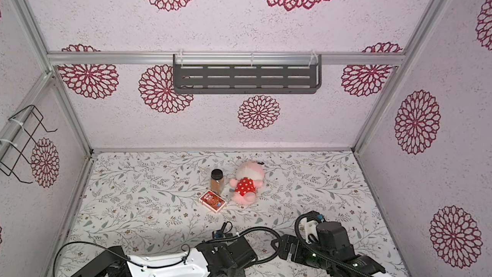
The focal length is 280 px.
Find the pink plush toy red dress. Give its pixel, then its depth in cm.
(250, 176), 106.6 cm
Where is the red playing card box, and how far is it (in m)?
(215, 202), 1.046 m
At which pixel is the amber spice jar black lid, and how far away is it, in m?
(216, 179), 1.026 m
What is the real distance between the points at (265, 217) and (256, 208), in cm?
4.4
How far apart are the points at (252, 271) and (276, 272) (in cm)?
7.6
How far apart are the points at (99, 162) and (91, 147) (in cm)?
11.8
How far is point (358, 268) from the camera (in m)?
0.595
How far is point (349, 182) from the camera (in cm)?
112.8
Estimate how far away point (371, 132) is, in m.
1.177
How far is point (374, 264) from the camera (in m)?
0.597
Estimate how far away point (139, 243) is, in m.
0.955
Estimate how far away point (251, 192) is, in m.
1.019
